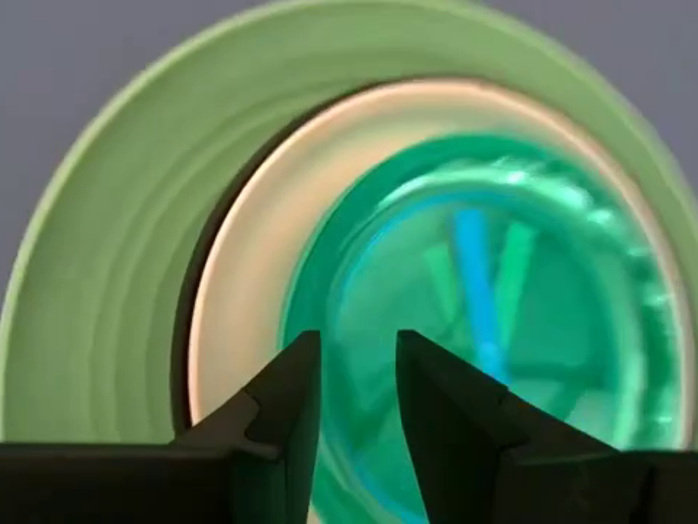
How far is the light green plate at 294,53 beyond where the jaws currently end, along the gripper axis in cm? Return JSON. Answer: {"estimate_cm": 8.3}
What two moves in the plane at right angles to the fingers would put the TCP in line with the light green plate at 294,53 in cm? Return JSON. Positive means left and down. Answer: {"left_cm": 1.7, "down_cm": -6.9}
